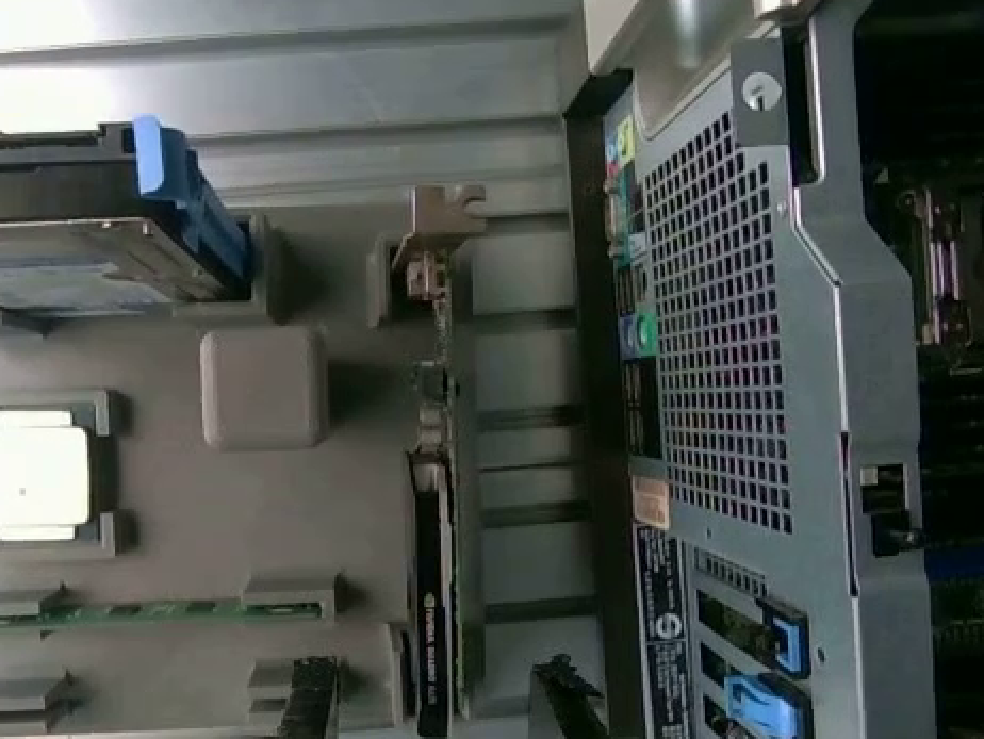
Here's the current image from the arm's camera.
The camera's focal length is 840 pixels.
> What's the actual width across the square grey block at x=265, y=388, in centimetres? Just the number.
2.9
> The square grey block at x=265, y=388 is how far from the camera, in centimetres? Just the number.
19.7
